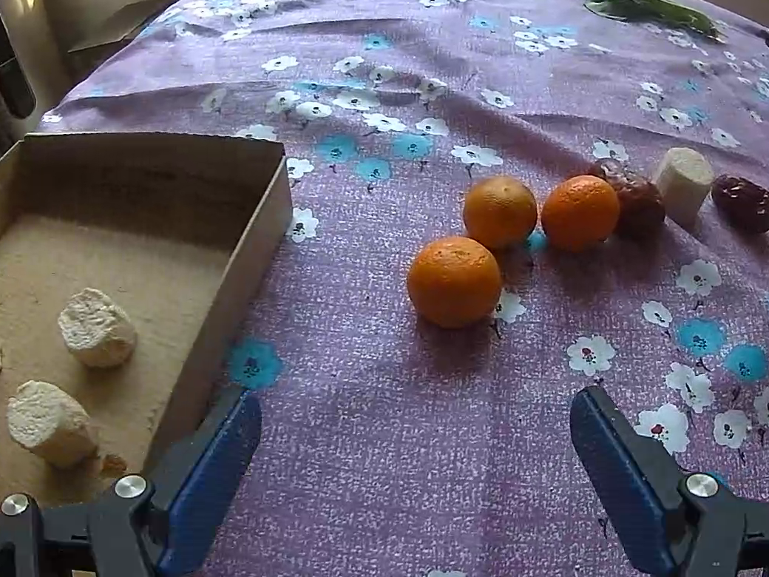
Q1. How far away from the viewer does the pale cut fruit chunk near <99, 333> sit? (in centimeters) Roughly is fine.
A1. 14 cm, roughly.

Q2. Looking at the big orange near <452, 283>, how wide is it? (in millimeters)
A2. My estimate is 34 mm.

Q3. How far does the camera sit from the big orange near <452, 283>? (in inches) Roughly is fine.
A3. Approximately 6 in.

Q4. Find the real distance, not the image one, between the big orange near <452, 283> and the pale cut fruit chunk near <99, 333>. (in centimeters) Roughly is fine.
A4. Estimated: 14 cm.

